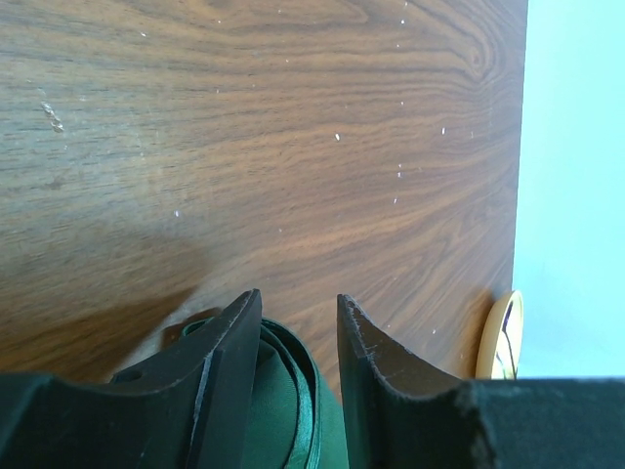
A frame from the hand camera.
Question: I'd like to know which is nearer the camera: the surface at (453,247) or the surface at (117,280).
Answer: the surface at (117,280)

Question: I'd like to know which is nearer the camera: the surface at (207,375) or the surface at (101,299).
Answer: the surface at (207,375)

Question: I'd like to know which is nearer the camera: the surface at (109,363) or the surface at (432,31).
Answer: the surface at (109,363)

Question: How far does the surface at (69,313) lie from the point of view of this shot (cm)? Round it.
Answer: 12 cm

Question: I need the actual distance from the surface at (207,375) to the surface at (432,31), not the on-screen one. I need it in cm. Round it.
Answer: 32 cm

